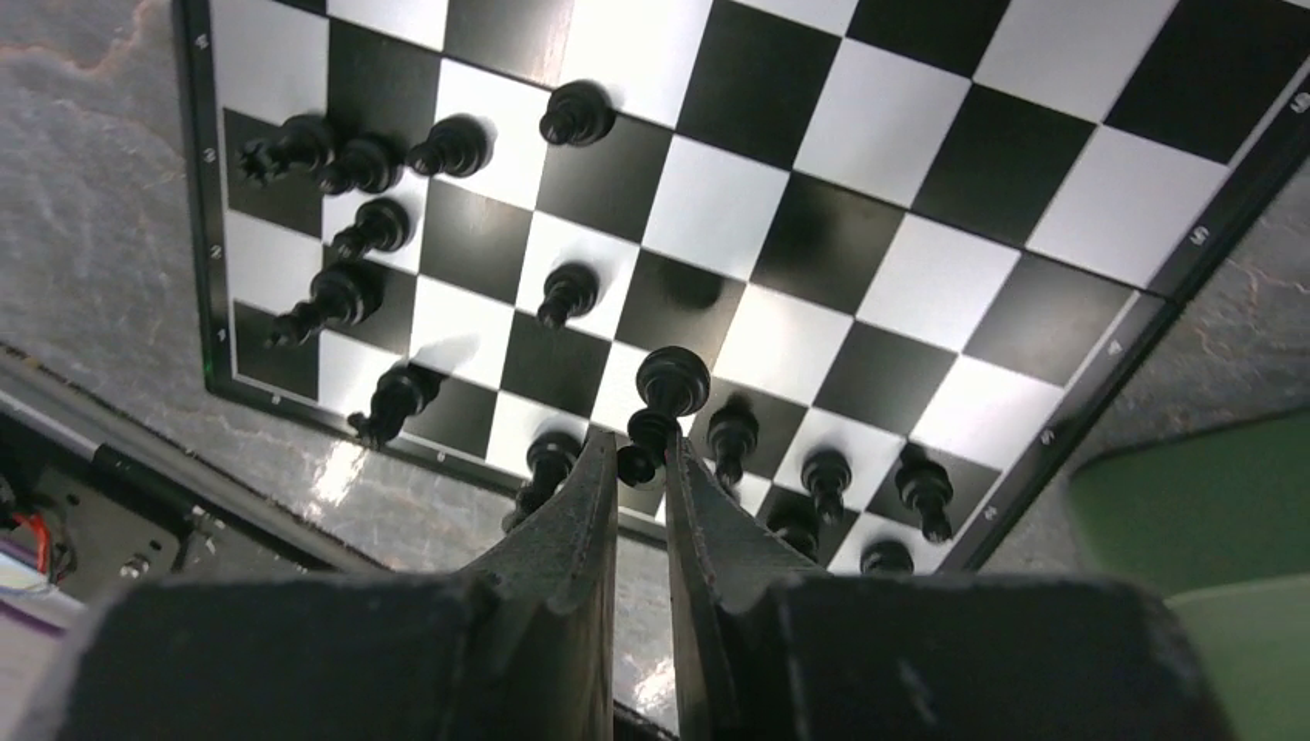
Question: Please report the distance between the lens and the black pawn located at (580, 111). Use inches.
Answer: approximately 6.4 in

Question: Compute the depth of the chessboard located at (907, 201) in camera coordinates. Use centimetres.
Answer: approximately 16.9 cm

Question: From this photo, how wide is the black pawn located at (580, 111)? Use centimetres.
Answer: approximately 1.5 cm

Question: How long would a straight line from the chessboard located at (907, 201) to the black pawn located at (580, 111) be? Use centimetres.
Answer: approximately 8.6 cm

